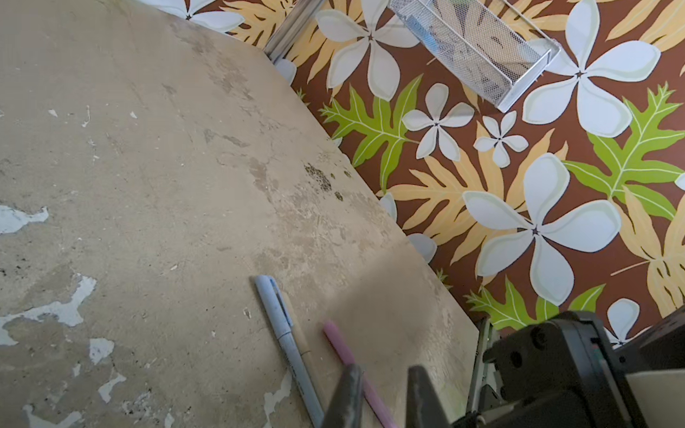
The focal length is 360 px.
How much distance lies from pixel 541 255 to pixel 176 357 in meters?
0.629

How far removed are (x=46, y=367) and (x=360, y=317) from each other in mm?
290

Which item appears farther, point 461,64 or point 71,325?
point 461,64

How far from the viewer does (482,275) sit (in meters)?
0.727

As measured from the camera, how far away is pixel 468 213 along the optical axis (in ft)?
2.361

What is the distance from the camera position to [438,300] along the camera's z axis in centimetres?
62.6

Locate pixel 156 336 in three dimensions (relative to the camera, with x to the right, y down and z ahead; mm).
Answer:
(-125, 77, 274)

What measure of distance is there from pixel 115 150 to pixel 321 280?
0.236 meters

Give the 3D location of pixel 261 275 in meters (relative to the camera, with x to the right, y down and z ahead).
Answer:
(-0.074, 0.052, 0.360)

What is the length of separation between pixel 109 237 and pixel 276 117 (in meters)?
0.374

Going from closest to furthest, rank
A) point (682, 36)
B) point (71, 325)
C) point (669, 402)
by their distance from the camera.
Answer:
point (669, 402) < point (71, 325) < point (682, 36)

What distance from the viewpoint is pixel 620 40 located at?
1.804 ft

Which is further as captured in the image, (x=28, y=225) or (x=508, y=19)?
(x=508, y=19)

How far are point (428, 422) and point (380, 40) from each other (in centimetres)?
78.4

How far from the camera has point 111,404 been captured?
9.22 inches

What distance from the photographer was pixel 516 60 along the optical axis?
0.630 meters

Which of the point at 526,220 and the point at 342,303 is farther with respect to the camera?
the point at 526,220

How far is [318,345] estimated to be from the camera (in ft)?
1.226

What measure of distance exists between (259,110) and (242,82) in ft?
0.208

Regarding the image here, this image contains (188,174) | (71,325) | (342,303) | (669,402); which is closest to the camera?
(669,402)

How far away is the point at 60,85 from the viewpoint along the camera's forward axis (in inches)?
13.84

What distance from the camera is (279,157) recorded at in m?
0.546

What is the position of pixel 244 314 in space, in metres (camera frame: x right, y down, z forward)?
(-0.083, 0.080, 0.337)
